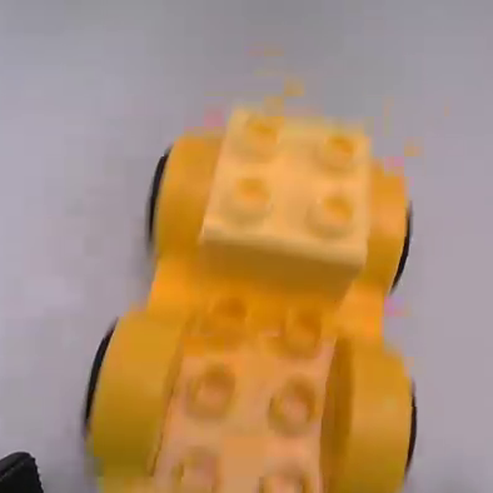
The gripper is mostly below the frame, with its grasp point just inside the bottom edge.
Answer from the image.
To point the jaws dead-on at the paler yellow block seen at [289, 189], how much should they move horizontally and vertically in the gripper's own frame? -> Go 3 millimetres to the right and 49 millimetres up.
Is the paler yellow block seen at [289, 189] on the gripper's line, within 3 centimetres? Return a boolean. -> False
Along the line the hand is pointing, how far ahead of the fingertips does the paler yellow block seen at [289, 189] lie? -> 29 millimetres or so.
